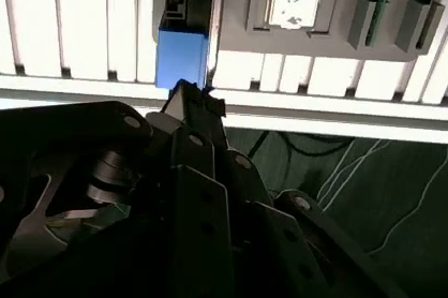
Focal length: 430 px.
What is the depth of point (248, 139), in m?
1.32
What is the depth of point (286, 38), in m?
0.32
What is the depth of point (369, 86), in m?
0.35
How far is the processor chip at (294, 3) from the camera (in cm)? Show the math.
Actual span: about 3.3 cm
Endpoints: (270, 0), (317, 6)
Span in pixels = sqrt((317 - 270)^2 + (6 - 0)^2) = 47 px
Depth = focal length * actual span / span in pixels = 430 * 3.3 / 47 = 30.2 cm
